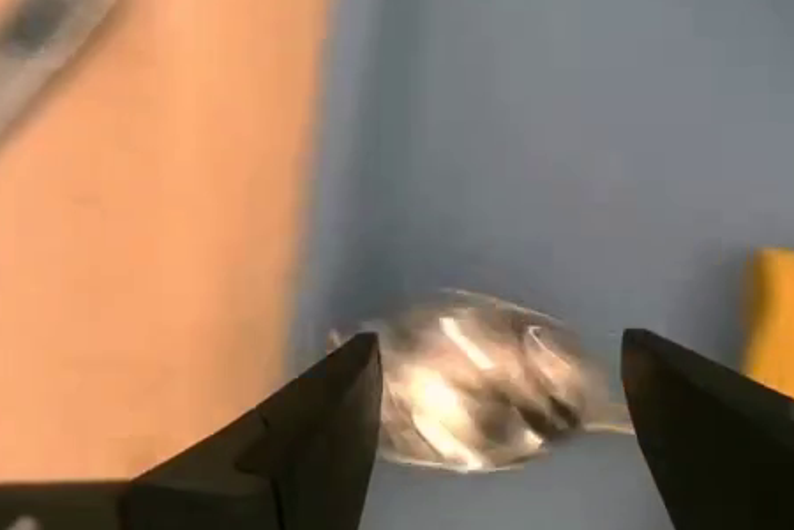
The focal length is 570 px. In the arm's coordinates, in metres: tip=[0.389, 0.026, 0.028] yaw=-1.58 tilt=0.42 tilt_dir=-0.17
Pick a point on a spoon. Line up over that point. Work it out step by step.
Spoon: pixel (466, 401)
Where the gripper would land: (475, 334)
Gap right in the picture ≈ -0.004 m
Gap up in the picture ≈ -0.013 m
Picture right, in the arm's axes = (cos(yaw), sin(yaw)) = (cos(-1.58), sin(-1.58)) = (-0.009, -1.000)
Picture up, in the arm's axes = (-sin(yaw), cos(yaw)) = (1.000, -0.009)
Move = gap right · picture right + gap up · picture up = -0.004 · (-0.009, -1.000) + (-0.013) · (1.000, -0.009) = (-0.013, 0.004) m
New position = tip + move = (0.389, 0.026) + (-0.013, 0.004) = (0.376, 0.030) m
Length of the move = √((-0.013)² + 0.004²) = 0.014 m
Lined up to begin with (within 0.02 m)? 0.014 < 0.02, so yes
